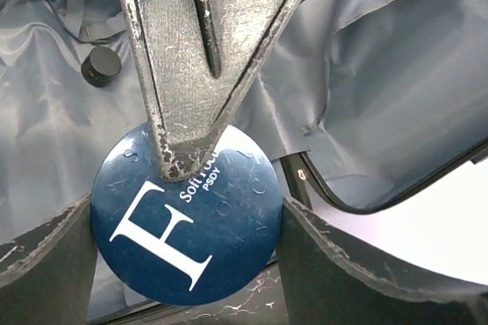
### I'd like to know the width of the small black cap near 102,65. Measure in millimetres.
43

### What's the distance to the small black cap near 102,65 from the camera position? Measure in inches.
20.2

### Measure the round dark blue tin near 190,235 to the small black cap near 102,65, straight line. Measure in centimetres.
42.9

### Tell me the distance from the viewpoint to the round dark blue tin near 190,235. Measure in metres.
0.124

